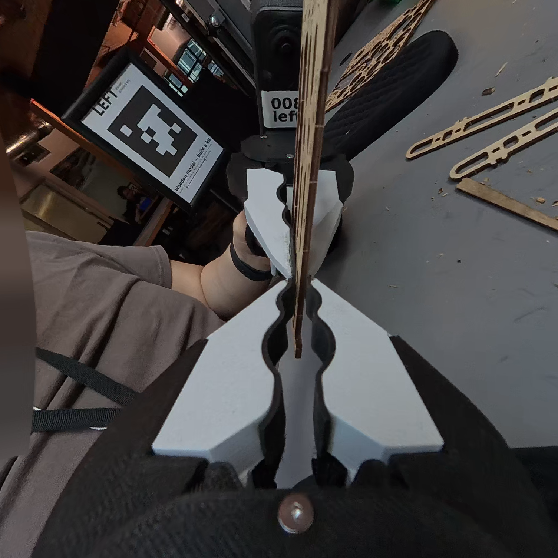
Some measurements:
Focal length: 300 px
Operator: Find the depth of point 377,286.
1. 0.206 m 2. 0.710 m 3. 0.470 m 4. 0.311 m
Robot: 1.
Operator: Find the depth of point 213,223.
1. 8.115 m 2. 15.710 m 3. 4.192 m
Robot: 3.
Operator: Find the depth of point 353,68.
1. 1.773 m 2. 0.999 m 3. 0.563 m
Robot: 3.
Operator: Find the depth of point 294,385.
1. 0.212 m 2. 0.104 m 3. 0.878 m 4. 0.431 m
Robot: 1.
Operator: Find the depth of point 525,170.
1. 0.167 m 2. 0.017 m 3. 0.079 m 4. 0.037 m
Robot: 1.
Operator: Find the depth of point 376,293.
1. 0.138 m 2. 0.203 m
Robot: 2.
